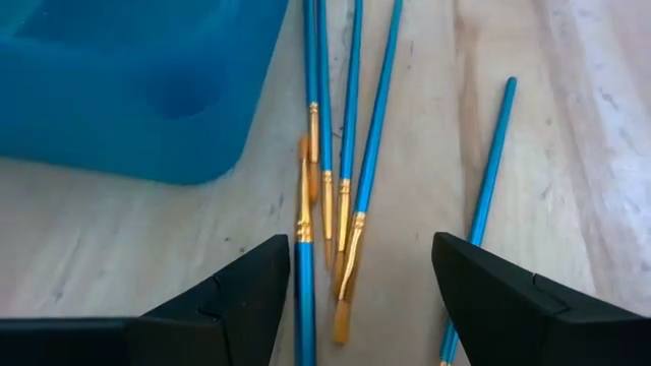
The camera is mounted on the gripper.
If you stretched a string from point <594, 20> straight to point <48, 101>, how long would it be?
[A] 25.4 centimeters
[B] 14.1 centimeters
A
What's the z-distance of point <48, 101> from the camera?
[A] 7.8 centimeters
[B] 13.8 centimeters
A
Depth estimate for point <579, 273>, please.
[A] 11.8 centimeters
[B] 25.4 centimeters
A
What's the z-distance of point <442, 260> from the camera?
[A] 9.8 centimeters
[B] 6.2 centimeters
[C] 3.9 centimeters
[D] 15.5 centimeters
A
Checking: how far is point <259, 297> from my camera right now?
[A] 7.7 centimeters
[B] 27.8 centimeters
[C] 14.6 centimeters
A
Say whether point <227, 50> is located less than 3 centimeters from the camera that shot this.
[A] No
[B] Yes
A
